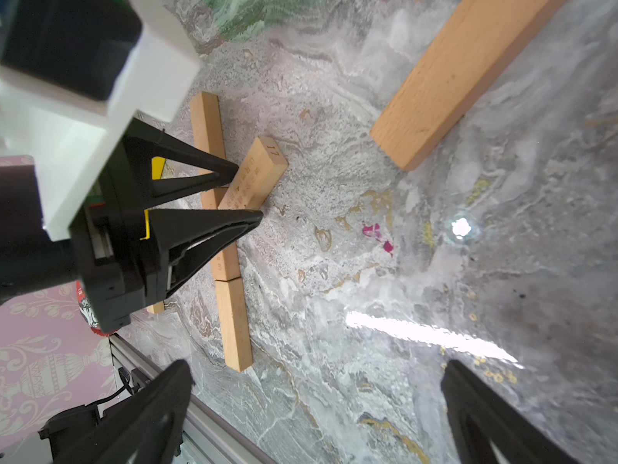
camera distance pixel (x=286, y=303) minus pixel (x=58, y=16) = 0.13 metres
lens-to-pixel (x=92, y=132) distance = 0.09 metres
pixel (x=588, y=371) distance from viewpoint = 0.09 metres
3D dist pixel (x=77, y=375) to pixel (x=92, y=132) = 0.79 metres
